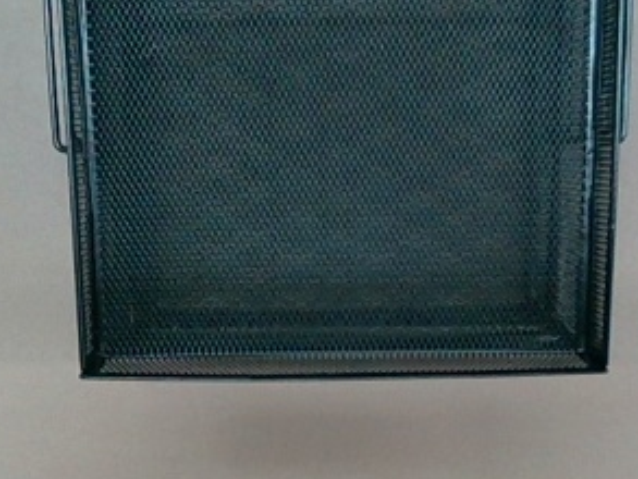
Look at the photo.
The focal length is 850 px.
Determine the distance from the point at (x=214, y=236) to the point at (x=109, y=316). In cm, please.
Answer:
The vector from the point at (x=214, y=236) to the point at (x=109, y=316) has a length of 10.5 centimeters.
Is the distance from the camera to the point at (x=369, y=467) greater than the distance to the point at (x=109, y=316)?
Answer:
Yep.
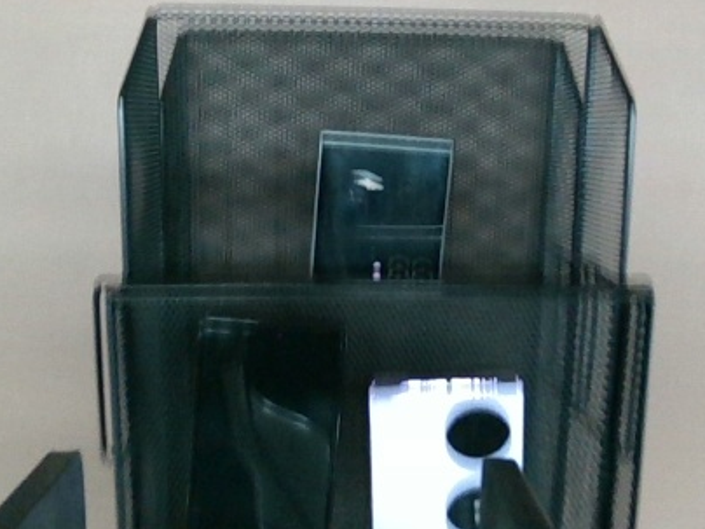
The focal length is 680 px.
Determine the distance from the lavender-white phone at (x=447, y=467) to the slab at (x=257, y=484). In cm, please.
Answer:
The vector from the lavender-white phone at (x=447, y=467) to the slab at (x=257, y=484) has a length of 9.9 centimeters.
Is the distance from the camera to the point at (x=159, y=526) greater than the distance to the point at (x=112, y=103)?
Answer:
Nope.
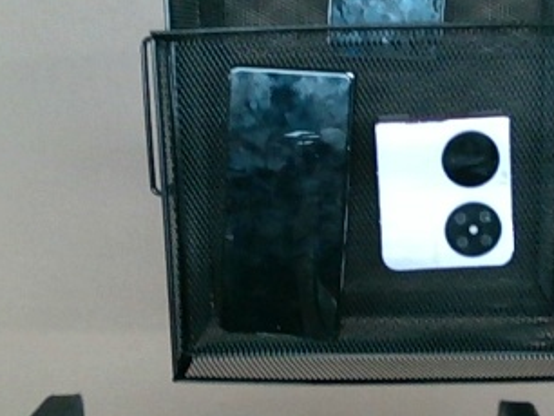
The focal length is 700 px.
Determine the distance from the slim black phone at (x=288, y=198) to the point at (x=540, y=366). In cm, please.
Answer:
The vector from the slim black phone at (x=288, y=198) to the point at (x=540, y=366) has a length of 17.5 centimeters.
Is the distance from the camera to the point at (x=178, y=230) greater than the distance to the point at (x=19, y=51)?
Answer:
Nope.
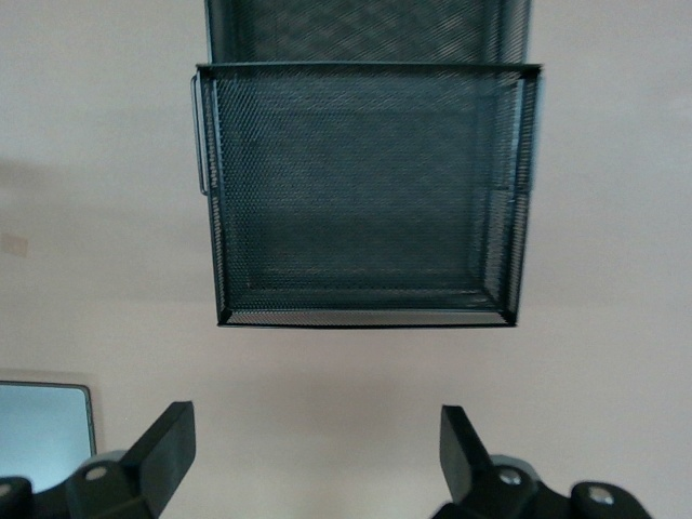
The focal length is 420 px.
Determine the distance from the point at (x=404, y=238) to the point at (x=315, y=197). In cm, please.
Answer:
The vector from the point at (x=404, y=238) to the point at (x=315, y=197) has a length of 11.0 centimeters.
